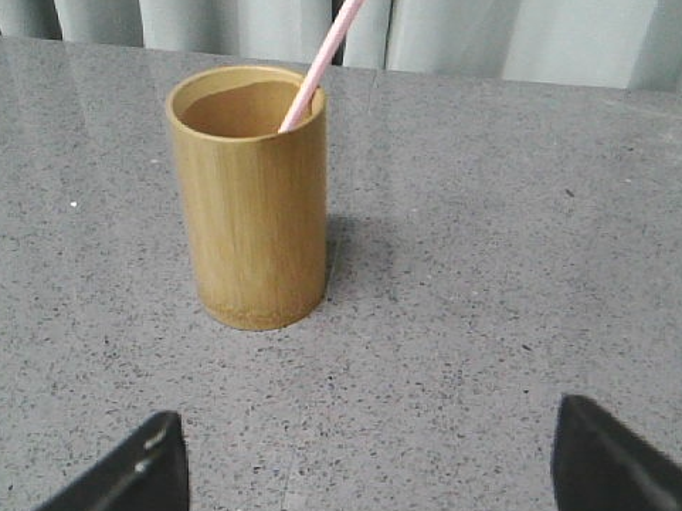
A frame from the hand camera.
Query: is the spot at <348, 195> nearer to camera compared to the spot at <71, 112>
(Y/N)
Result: Y
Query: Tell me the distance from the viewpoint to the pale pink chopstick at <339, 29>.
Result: 35.5 centimetres
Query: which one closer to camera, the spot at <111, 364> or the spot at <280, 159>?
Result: the spot at <280, 159>
